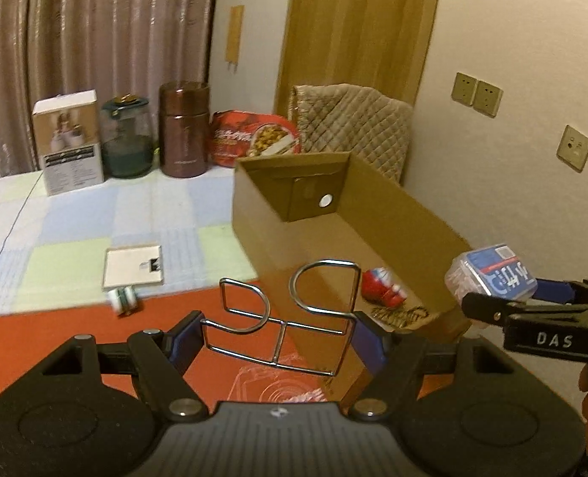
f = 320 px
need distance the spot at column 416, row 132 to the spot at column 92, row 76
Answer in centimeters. 138.8 cm.
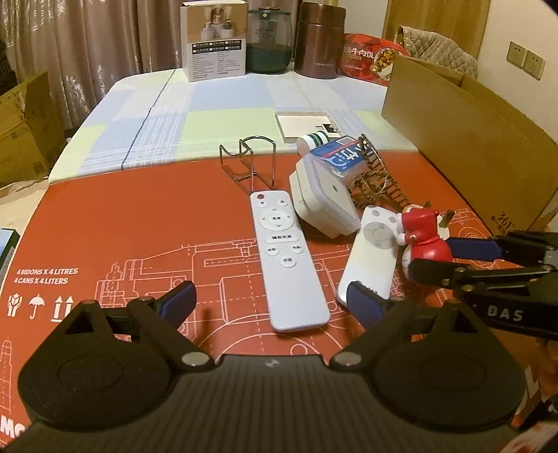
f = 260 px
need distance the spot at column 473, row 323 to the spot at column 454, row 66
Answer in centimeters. 96.5 cm.
